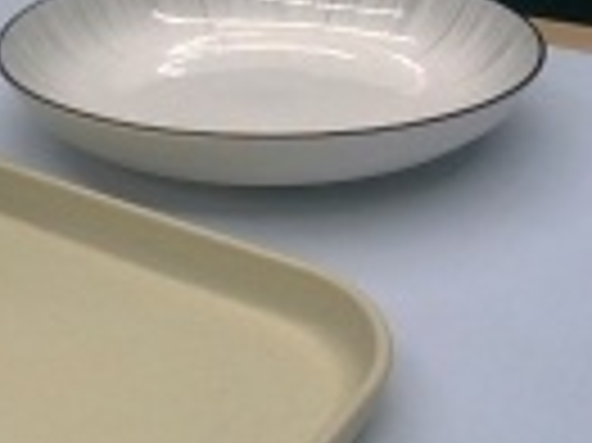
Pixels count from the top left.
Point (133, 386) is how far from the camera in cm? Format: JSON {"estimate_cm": 21.1}
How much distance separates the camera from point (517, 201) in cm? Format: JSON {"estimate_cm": 29.9}
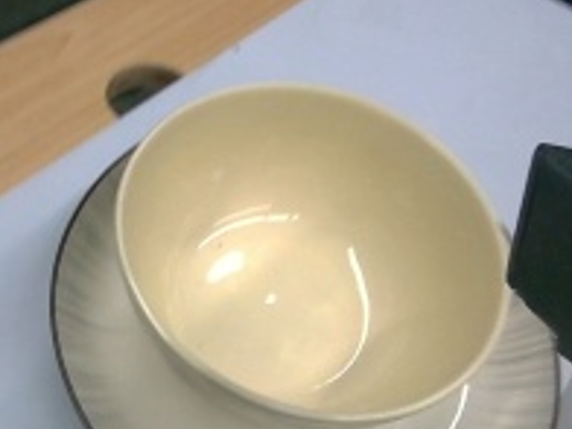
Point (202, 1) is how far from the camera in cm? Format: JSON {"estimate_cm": 40.1}
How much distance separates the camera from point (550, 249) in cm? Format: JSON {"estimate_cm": 9.0}
